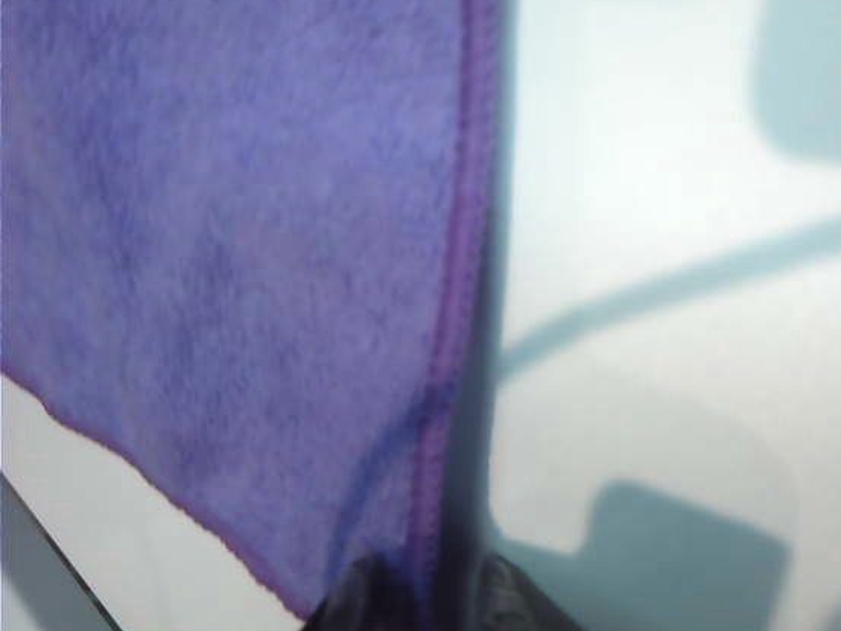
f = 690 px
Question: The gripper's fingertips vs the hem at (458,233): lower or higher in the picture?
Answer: The gripper's fingertips are lower in the picture.

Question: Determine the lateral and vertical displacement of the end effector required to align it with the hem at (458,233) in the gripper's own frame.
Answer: Move the gripper 0.3 cm right and 3.9 cm up.

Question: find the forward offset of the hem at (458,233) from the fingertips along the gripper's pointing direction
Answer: About 2.3 cm, forward only.

